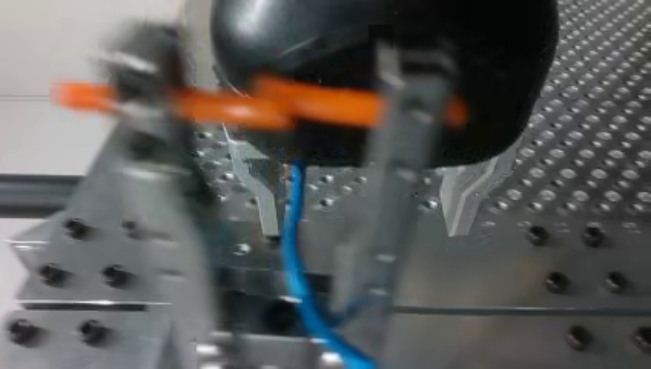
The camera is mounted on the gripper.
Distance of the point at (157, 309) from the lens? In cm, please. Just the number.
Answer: 21.4
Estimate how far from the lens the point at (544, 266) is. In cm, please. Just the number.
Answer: 23.9
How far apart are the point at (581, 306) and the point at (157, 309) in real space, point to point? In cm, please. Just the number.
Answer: 19.8
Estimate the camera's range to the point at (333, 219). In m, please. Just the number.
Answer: 0.259
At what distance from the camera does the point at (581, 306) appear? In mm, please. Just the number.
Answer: 222
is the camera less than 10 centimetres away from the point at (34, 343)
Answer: no
